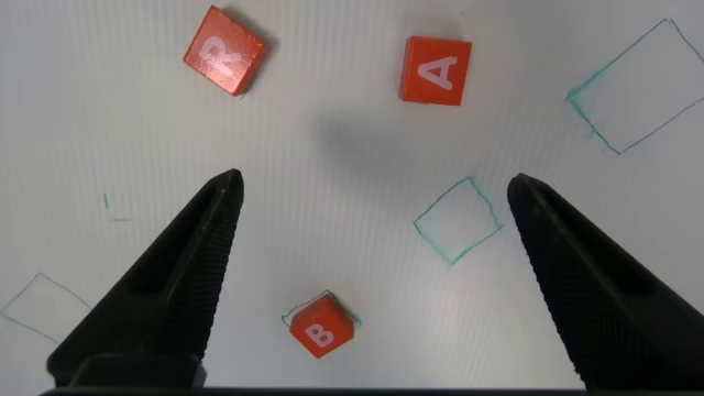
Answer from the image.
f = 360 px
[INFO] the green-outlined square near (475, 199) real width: 4 cm
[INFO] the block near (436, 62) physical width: 3 cm
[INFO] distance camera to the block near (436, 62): 17 cm
